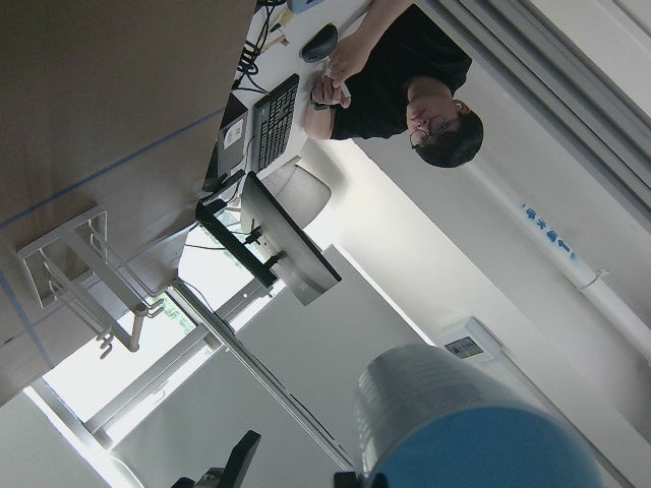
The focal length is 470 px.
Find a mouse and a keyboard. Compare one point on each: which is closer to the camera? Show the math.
Mouse: pixel (319, 46), depth ≈ 109.7 cm
Keyboard: pixel (275, 111), depth ≈ 122.3 cm
Depths: 109.7 < 122.3
Answer: mouse
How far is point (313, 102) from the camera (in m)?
1.379
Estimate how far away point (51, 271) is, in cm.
72.6
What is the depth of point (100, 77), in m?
0.500
